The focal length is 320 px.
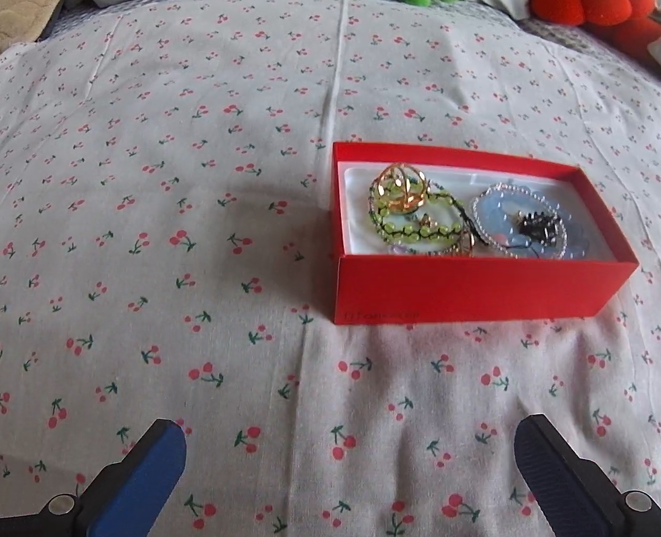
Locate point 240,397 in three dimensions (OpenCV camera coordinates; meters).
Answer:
(-0.045, 0.063, 0.179)

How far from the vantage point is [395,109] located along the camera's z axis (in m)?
0.32

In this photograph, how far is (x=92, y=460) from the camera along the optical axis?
0.491ft

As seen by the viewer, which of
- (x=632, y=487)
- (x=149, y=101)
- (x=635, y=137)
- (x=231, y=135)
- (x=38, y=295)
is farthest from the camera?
(x=635, y=137)

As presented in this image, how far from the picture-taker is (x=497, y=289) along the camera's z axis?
0.621 feet

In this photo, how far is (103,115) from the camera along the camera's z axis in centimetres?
32.9

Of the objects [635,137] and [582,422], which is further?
[635,137]

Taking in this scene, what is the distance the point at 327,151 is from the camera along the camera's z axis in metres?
0.29

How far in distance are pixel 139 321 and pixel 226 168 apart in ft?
0.43

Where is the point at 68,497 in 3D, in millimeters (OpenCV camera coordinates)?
(-60, 49, 60)

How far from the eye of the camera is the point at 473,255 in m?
0.20

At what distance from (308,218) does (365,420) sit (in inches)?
5.31

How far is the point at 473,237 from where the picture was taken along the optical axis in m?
0.20

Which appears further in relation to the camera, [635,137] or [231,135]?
[635,137]

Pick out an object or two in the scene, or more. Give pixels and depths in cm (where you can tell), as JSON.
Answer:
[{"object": "pale blue bead bracelet", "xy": [532, 221]}, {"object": "green bead bracelet", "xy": [413, 229]}, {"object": "red box", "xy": [479, 290], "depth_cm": 19.0}, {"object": "gold ring", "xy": [403, 187]}]

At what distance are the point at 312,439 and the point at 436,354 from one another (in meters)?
0.08

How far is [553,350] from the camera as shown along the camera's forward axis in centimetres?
20.2

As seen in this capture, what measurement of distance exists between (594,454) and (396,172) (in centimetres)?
20.6
